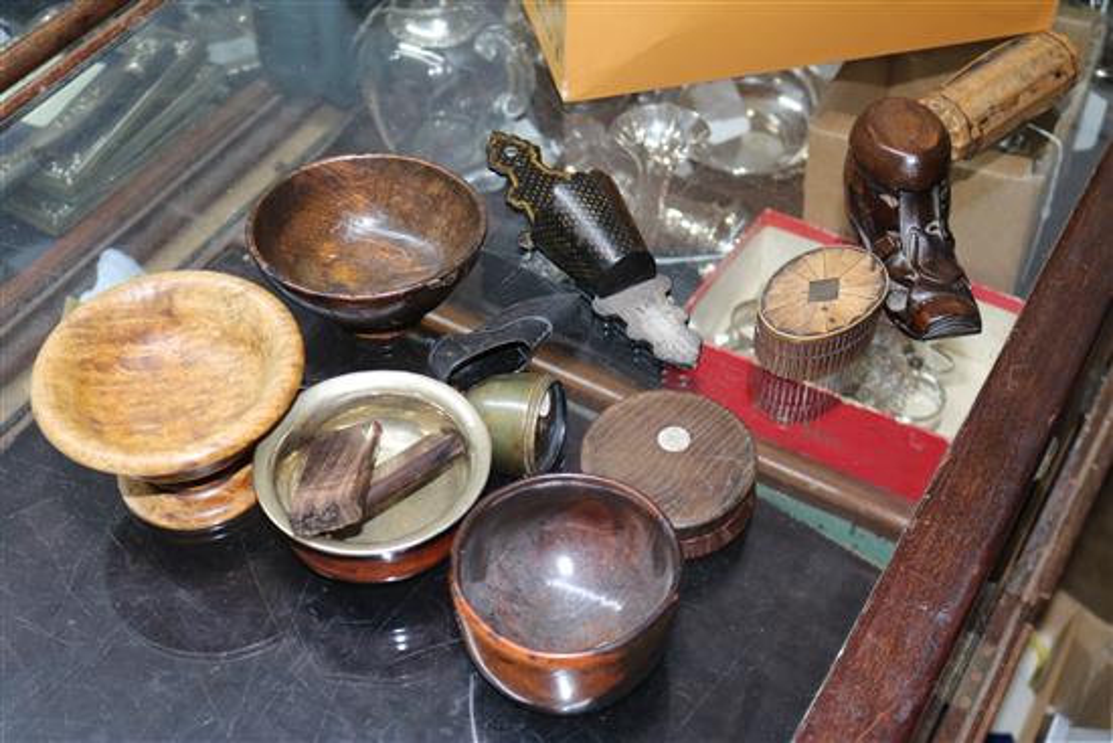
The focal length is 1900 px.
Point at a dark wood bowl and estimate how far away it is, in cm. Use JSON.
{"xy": [565, 590], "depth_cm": 84.6}
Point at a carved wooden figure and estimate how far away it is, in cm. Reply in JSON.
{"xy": [921, 175], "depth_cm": 92.2}
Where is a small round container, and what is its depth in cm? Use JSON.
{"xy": [369, 237], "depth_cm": 100.3}
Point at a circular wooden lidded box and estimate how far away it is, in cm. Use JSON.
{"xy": [678, 462], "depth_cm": 90.0}
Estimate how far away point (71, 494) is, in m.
0.944
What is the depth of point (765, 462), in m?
0.938
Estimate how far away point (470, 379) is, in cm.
94.8
